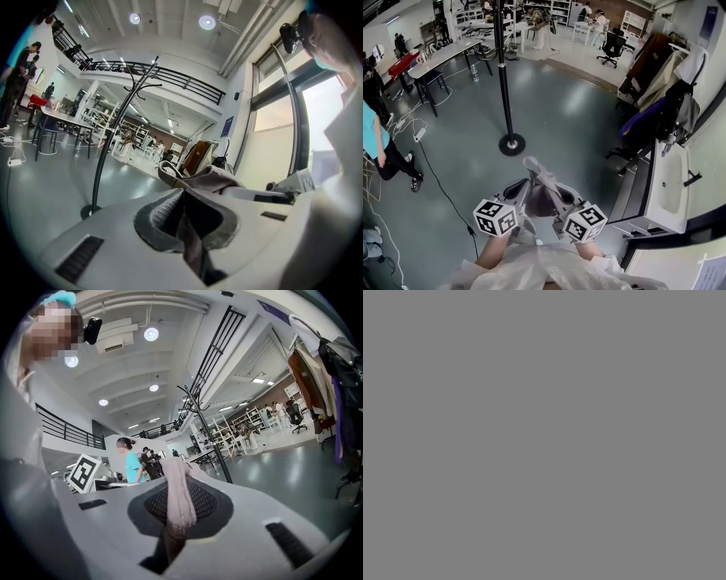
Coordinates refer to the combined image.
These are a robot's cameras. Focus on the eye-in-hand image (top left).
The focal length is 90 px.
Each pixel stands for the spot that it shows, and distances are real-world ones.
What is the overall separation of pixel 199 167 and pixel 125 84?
3655 millimetres

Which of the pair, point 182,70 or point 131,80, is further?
point 182,70

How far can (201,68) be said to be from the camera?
2.871 meters

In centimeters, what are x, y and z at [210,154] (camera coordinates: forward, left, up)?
(128.6, -42.1, -13.2)

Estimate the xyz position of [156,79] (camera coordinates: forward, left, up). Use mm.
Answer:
(2409, 876, 2219)

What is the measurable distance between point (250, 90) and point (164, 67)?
10.658ft

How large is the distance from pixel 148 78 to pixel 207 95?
2161mm

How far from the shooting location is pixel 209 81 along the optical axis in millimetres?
2808

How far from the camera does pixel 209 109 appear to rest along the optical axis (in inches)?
100.58

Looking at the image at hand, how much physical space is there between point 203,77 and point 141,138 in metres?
4.699

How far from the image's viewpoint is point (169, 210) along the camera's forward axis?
75mm

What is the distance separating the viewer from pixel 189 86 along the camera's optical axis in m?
2.712

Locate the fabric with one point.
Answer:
(192, 241)

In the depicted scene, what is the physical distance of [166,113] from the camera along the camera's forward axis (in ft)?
13.301

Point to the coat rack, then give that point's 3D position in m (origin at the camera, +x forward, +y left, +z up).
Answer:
(112, 133), at (0.588, 0.584, 0.098)

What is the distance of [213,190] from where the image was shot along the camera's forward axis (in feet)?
0.383

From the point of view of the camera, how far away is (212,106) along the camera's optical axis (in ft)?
8.212

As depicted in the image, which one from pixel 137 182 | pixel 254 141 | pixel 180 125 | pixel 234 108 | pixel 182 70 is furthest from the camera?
pixel 180 125

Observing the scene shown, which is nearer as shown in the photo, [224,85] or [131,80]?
[131,80]
